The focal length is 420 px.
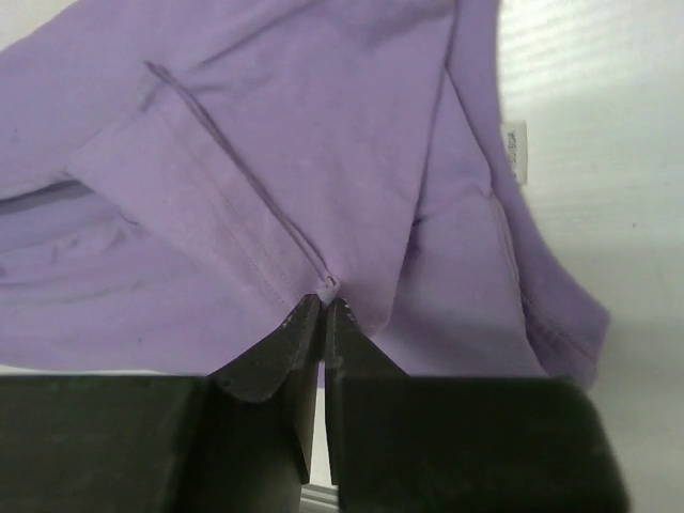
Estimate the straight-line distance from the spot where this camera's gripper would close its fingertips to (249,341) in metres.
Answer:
0.108

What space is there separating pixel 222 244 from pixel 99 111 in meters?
0.120

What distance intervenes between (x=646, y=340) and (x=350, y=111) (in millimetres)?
156

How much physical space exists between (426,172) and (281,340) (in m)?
0.113

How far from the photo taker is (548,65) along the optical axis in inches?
6.07

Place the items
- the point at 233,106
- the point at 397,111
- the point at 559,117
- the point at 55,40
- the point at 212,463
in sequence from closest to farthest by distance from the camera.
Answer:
the point at 212,463
the point at 559,117
the point at 397,111
the point at 233,106
the point at 55,40

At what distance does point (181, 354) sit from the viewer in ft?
0.908

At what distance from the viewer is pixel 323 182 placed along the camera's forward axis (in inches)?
8.15

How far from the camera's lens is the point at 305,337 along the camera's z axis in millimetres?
105

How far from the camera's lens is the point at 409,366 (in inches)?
8.09

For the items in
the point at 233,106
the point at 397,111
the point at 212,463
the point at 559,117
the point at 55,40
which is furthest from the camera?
the point at 55,40

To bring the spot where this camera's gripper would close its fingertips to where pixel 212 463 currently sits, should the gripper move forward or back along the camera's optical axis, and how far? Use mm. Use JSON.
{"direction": "back", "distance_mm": 108}

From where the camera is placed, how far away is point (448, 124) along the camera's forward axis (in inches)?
6.89

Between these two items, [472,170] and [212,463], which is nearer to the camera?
[212,463]

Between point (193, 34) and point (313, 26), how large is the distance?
0.068 meters

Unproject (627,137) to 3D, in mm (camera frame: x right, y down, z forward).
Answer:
(103, -45, 149)

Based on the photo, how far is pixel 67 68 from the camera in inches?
10.15

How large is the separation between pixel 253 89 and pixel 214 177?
0.170 ft

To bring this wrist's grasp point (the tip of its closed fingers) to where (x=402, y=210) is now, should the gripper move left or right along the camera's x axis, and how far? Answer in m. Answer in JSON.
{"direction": "right", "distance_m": 0.033}

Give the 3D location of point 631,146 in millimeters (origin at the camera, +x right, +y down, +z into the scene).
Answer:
(104, -42, 150)

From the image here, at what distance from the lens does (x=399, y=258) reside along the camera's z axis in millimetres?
191

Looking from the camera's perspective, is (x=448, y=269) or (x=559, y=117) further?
(x=448, y=269)

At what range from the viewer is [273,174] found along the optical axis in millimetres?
219

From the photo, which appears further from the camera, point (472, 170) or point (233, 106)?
point (233, 106)

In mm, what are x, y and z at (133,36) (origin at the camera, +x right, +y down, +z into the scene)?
(-117, -126, 231)

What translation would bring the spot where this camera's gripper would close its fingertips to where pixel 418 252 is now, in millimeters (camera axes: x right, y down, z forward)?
(41, -21, 44)

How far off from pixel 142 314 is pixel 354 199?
0.180m
